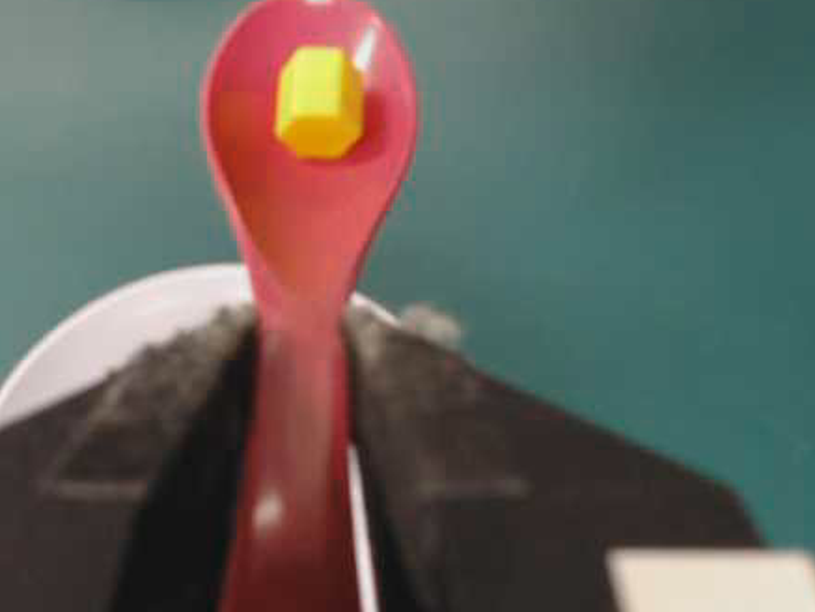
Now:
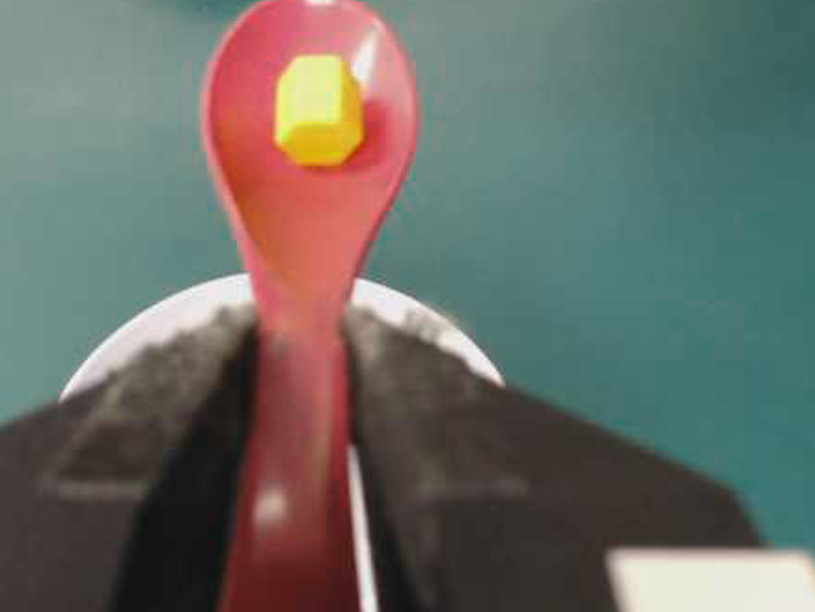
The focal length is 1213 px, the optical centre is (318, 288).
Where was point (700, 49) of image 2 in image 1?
[647, 22]
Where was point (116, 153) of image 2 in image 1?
[56, 141]
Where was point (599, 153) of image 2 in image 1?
[547, 132]
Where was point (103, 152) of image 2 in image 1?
[42, 140]
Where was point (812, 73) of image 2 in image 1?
[759, 45]
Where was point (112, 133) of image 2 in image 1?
[51, 120]
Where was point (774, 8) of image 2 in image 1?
out of view
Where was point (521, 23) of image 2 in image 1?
out of view
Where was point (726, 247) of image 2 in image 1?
[674, 225]
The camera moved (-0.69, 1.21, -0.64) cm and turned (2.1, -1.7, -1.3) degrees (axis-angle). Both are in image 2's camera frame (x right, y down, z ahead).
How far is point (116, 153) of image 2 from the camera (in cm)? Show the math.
Match in image 1: (56, 141)
Lens distortion: small
With the camera's turn undone = (56, 141) rotated by (-2.1, 1.7, 1.3) degrees = (97, 181)
Parallax in y = 181 - 153 = 28 px
Pixels from centre = 181 - 288 = -107 px
Depth = (focal length * move down - pixels from centre * move ahead) / parallax = (1213 * 1.21 - (-107) * (-0.64)) / 28 = (1467.73 - 68.48) / 28 = 1399.25 / 28 = 50.0 cm
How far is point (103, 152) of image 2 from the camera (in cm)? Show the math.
Match in image 1: (42, 140)
Lens distortion: small
With the camera's turn undone = (42, 140) rotated by (-2.1, 1.7, 1.3) degrees = (83, 180)
Parallax in y = 180 - 152 = 28 px
Pixels from centre = 180 - 288 = -108 px
Depth = (focal length * move down - pixels from centre * move ahead) / parallax = (1213 * 1.21 - (-108) * (-0.64)) / 28 = (1467.73 - 69.12) / 28 = 1398.61 / 28 = 50.0 cm
